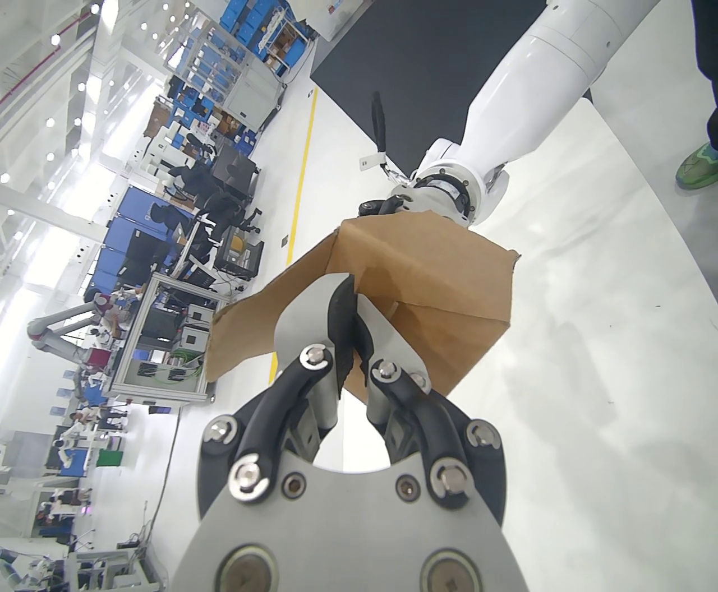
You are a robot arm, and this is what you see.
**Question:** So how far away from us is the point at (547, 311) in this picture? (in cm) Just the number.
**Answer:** 38.2

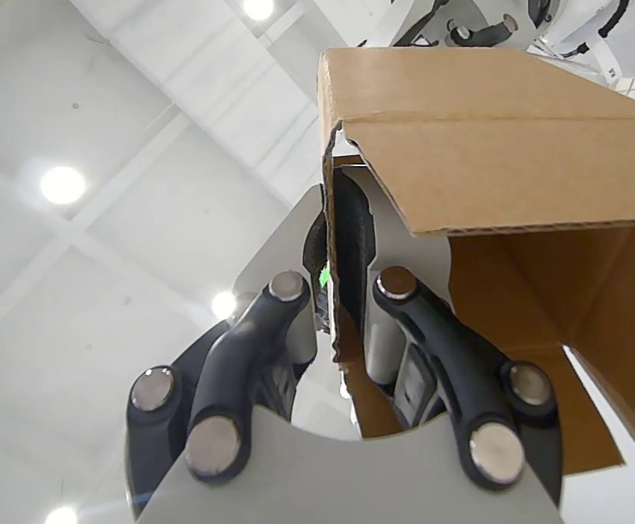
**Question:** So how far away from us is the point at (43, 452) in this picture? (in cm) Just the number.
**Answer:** 376.4

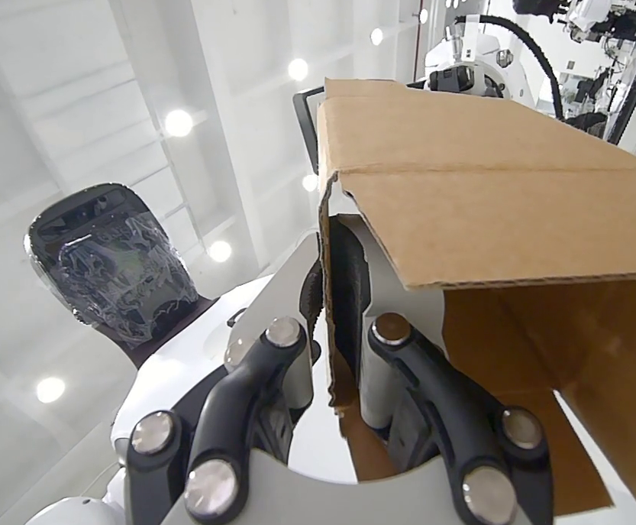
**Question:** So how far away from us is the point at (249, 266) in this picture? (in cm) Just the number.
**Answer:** 538.5

